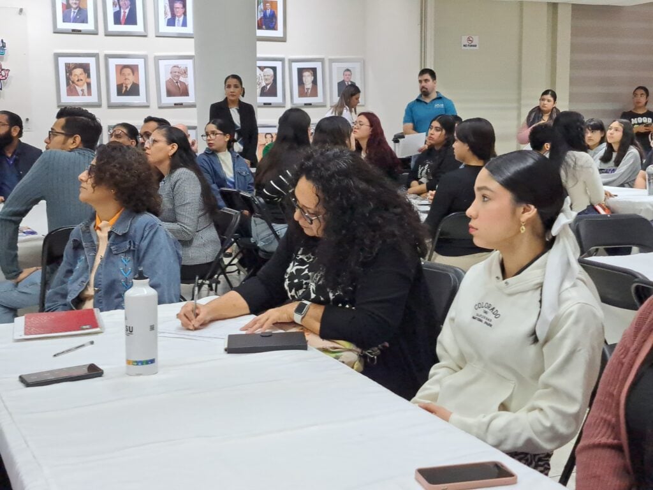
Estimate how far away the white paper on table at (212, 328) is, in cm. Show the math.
Opposite edges: (158, 327), (246, 324)
True size ≈ 26.9 cm
Apparent size = sqrt((246 - 158)^2 + (327 - 324)^2) = 88 px
Focal length ≈ 760 px
Depth = focal length * true size / apparent size = 760 * 26.9 / 88 = 232.3 cm
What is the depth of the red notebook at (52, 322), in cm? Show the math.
Opposite edges: (14, 328), (101, 320)
True size ≈ 26.6 cm
Apparent size = sqrt((101 - 14)^2 + (328 - 320)^2) = 87 px
Depth = focal length * true size / apparent size = 760 * 26.6 / 87 = 232.4 cm
